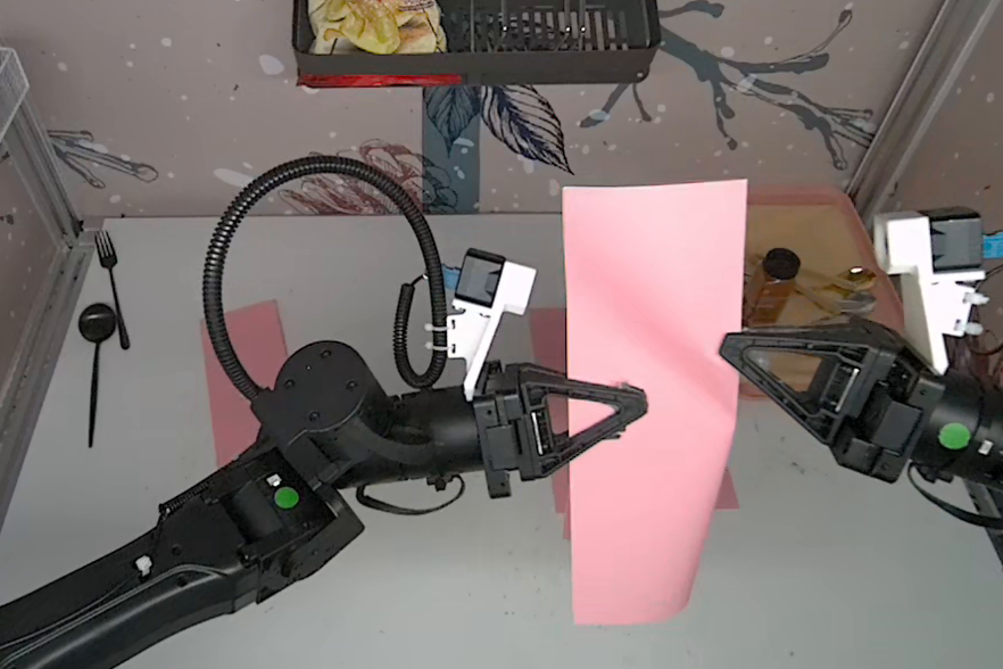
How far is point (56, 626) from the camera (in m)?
0.440
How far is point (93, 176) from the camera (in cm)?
122.8
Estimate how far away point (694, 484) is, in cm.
53.4
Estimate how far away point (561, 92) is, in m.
1.156
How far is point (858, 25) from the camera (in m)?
1.066
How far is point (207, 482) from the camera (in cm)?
54.7
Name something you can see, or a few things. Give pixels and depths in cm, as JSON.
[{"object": "black fork", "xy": [109, 257], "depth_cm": 118.9}, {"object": "black ladle spoon", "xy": [98, 323], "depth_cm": 110.9}]
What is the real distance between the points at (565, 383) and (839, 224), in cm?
87.5
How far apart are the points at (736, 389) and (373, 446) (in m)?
0.226
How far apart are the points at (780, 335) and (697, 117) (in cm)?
76.7
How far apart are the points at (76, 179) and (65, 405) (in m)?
0.367
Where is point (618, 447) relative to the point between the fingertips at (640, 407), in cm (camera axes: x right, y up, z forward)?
-1.3, -2.6, 0.4
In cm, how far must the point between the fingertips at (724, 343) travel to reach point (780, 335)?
3.1
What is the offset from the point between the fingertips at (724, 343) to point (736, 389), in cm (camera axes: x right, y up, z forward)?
1.1, -2.9, 1.0
